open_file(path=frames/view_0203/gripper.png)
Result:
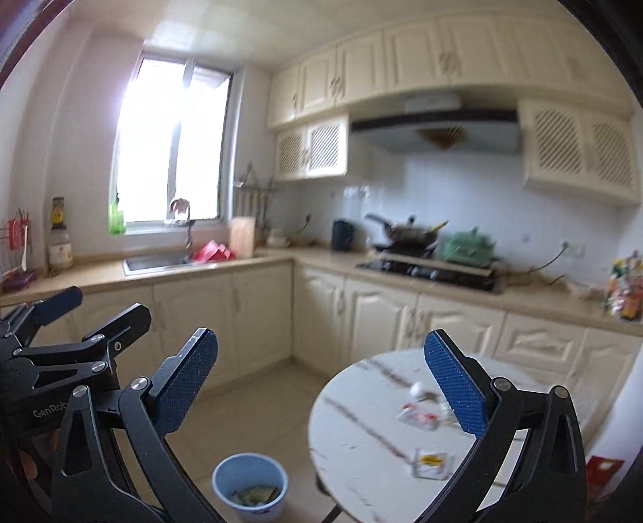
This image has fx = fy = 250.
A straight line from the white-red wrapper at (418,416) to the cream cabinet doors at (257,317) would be 1.1 m long.
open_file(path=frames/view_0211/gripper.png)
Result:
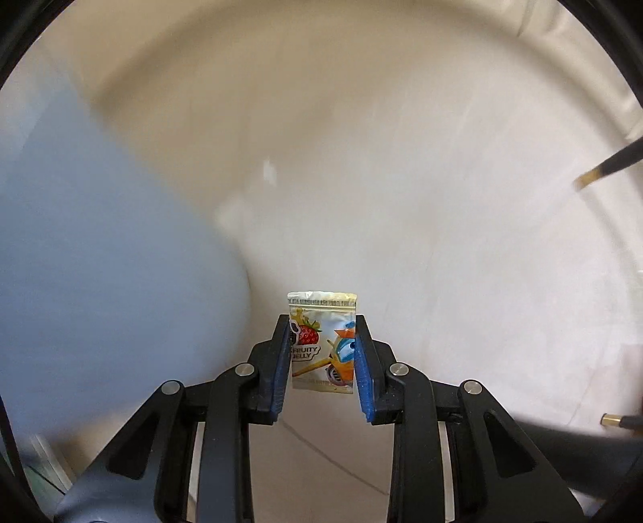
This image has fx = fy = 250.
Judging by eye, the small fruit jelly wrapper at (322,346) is 0.1 m from the camera.
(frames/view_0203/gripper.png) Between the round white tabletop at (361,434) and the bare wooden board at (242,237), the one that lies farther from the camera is the bare wooden board.
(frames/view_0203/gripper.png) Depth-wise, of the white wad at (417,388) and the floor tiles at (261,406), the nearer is the white wad.
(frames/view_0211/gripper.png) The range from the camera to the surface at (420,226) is 0.2 m.
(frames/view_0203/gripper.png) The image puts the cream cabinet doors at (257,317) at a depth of 1.4 m.
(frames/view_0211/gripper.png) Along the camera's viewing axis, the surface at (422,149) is 0.2 m out.
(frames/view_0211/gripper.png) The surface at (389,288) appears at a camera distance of 0.2 m.
